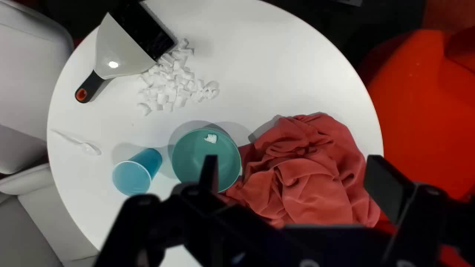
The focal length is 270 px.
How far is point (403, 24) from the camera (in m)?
1.32
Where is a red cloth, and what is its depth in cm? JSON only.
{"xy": [301, 187], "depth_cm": 62.9}
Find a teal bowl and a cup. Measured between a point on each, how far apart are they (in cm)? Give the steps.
Teal bowl: at (192, 149), depth ≈ 71.7 cm
Cup: at (134, 171), depth ≈ 66.2 cm
Difference in the image plane ≈ 14.0 cm
Depth difference = 71.7 - 66.2 = 5.5 cm
Distance = √(difference in the image plane² + depth difference²) = √(14.0² + 5.5²) = 15.0 cm
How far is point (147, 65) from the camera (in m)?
0.65
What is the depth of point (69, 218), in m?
1.34
